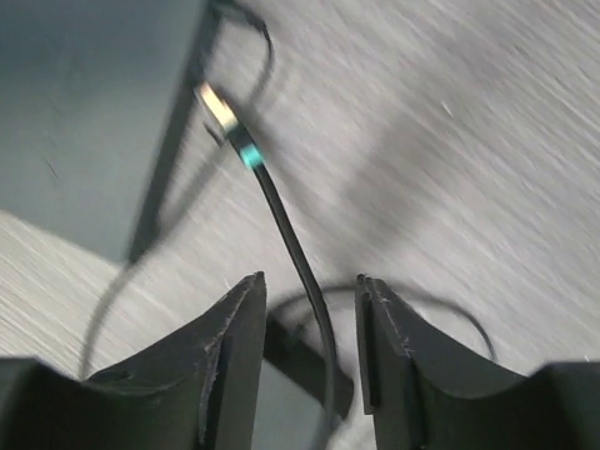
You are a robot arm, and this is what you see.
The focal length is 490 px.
Operator: Calculate the distance from the box seen at (81,66) to the spot at (420,88). Give it in meters. Round it.
Robot: 0.15 metres
Operator: How far is the box seen at (81,66) from me, looking through this camera in meters? Round it.
Robot: 0.22 metres
Operator: Guess how far the spot at (548,141) is from the lens. Give it in meters. Round it.
Robot: 0.21 metres
Operator: Looking at this photo, what's the depth of the spot at (261,254) in meters? Round it.
Robot: 0.25 metres
Operator: How far does the camera sit from the spot at (561,339) in meters? Round it.
Robot: 0.23 metres
